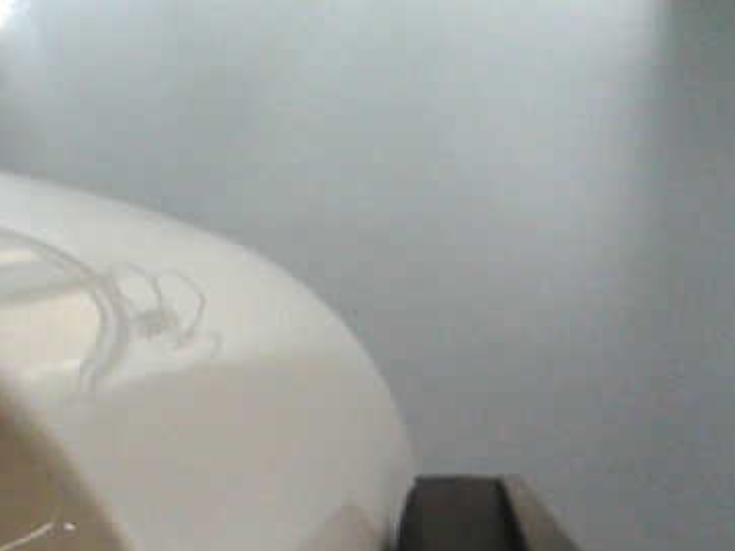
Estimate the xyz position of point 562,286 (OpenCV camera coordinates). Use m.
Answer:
(0.292, 0.017, 1.519)

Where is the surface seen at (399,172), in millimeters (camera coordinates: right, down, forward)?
(55, -182, 1773)

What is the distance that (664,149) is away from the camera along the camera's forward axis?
1.715 m

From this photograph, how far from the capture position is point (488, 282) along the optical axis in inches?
60.80

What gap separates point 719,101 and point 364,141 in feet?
2.073

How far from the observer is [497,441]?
1330 millimetres

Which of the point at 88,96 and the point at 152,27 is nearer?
the point at 88,96

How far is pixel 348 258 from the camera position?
1631 millimetres

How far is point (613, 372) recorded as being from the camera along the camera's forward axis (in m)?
1.385

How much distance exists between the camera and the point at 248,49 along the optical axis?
215.2cm

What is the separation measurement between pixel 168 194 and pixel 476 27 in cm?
73.9

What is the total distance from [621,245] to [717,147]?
0.291 metres

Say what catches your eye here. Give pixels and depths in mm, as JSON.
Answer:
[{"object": "white bin", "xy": [13, 494], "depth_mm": 172}]

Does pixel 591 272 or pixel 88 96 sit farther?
pixel 88 96

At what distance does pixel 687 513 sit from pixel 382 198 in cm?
75.1

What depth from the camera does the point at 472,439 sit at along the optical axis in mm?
1338

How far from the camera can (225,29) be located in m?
2.232

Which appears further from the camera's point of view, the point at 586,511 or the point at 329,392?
the point at 586,511
